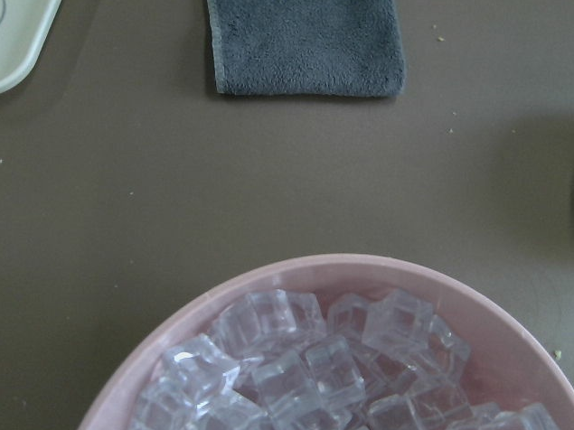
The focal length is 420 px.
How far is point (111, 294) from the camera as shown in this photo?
0.776 feet

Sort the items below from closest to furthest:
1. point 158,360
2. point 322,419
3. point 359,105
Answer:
point 158,360 < point 322,419 < point 359,105

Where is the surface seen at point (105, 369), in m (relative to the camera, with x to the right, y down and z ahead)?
(-0.100, 0.085, 0.229)

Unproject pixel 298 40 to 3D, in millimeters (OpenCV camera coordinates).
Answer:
(8, -112, 268)

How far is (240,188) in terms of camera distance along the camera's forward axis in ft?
0.84

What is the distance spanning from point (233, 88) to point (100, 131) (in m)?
0.08

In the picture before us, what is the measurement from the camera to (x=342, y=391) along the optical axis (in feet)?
0.64

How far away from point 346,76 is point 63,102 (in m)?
0.17

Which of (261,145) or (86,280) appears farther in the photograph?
(261,145)

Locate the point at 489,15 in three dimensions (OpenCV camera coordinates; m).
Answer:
(0.148, -0.146, 0.305)

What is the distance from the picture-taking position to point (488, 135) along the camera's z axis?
0.943ft

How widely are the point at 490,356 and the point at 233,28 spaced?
232mm

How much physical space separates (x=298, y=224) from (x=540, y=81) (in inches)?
8.18

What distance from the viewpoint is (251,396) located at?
191 millimetres

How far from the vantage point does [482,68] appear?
0.971ft

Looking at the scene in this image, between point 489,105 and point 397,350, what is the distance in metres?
0.20

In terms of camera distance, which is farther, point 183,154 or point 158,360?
point 183,154

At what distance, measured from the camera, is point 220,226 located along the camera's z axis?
252mm

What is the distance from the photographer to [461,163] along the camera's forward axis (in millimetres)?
281

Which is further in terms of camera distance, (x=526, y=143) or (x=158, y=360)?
(x=526, y=143)

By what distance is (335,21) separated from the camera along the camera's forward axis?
0.903ft

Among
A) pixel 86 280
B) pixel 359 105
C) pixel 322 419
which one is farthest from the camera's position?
pixel 359 105

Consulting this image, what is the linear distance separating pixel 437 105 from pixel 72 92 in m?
0.23
